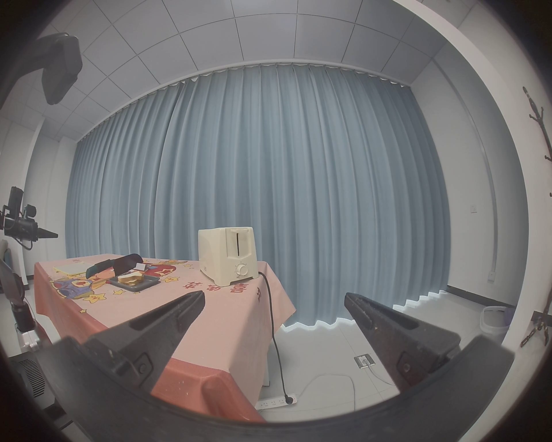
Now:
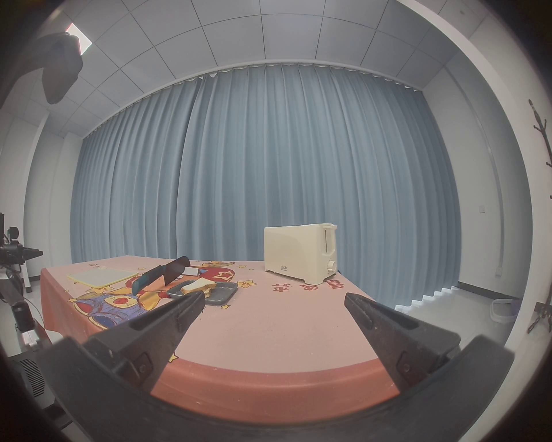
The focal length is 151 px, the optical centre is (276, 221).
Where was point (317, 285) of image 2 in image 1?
[222, 286]
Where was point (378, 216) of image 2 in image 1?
[352, 218]
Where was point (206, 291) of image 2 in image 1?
[132, 281]
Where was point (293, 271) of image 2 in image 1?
[208, 272]
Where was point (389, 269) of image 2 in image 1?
[364, 273]
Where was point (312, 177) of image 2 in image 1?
[281, 178]
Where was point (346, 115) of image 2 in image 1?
[322, 113]
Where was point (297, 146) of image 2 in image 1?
[268, 147]
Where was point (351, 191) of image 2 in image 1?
[323, 191]
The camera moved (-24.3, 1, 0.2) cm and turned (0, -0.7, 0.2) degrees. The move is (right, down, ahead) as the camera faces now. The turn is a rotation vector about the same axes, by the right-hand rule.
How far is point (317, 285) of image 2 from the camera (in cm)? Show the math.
Same point in image 1: (222, 286)
Lens distortion: too large to triangulate
Estimated depth ~ 36.7 cm
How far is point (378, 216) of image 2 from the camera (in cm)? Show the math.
Same point in image 1: (352, 218)
Lens distortion: too large to triangulate
Estimated depth ~ 116.5 cm
